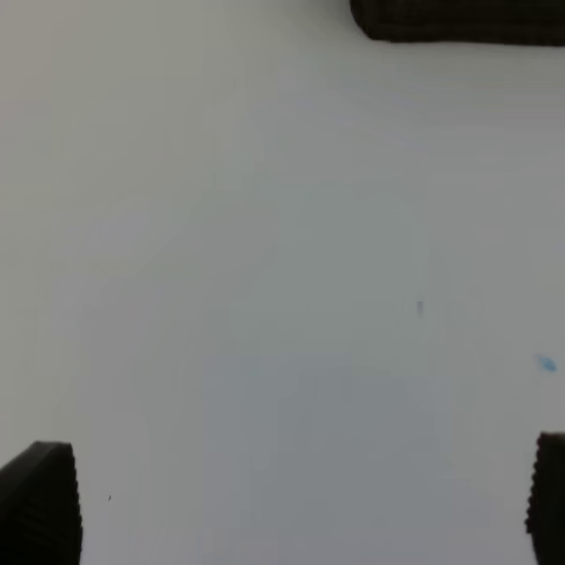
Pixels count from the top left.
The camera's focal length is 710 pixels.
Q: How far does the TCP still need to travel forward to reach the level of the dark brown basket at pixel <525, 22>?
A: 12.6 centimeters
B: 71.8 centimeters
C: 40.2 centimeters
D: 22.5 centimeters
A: C
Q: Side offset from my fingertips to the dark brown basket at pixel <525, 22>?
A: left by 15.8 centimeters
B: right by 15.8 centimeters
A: B
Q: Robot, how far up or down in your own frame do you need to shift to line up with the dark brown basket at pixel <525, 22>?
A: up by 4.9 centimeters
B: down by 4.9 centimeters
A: A
